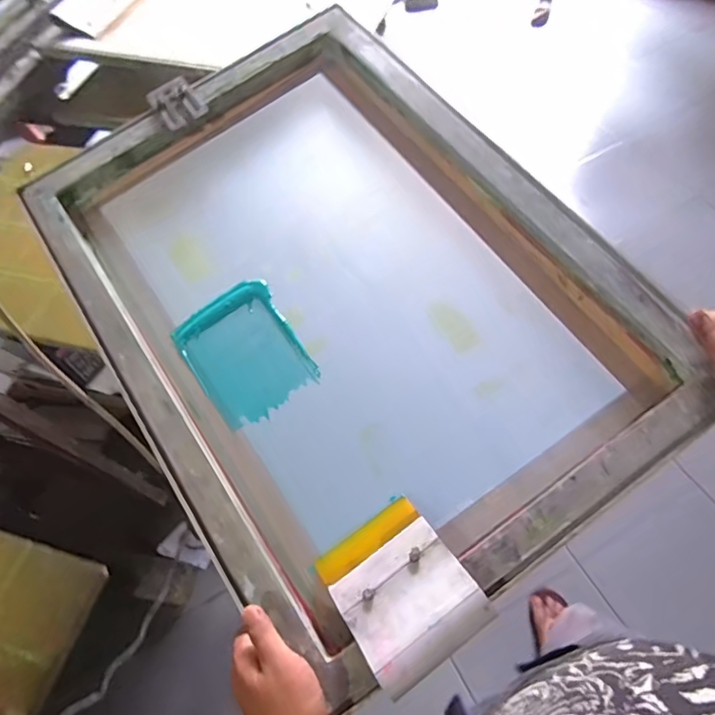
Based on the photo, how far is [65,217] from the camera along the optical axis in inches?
25.56

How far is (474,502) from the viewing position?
48.4 cm

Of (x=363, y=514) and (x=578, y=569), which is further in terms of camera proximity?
(x=578, y=569)

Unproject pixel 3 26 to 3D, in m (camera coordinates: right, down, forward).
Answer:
(-0.764, -0.712, 1.213)

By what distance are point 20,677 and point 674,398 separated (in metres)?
0.690

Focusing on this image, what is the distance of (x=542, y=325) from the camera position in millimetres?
541

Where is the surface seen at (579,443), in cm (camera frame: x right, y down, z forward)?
(20.1, 7.8, 48.2)

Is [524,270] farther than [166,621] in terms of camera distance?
No

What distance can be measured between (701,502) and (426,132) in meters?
1.316

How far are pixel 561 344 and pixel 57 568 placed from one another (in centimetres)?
60.0

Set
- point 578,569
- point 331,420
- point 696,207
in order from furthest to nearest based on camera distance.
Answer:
point 696,207 > point 578,569 > point 331,420

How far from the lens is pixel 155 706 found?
131.3cm

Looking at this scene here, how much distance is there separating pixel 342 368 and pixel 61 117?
3.201 feet

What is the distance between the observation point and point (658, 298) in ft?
1.663

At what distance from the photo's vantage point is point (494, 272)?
1.877ft

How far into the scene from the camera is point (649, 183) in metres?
1.977

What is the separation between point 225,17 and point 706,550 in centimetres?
175.8

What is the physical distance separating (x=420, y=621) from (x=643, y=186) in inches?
80.86

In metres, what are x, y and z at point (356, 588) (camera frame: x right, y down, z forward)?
(0.000, 0.190, 0.440)

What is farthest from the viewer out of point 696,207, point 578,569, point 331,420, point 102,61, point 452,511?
point 696,207

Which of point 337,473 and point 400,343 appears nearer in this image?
point 337,473

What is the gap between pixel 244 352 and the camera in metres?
0.573

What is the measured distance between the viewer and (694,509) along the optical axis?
1.427m
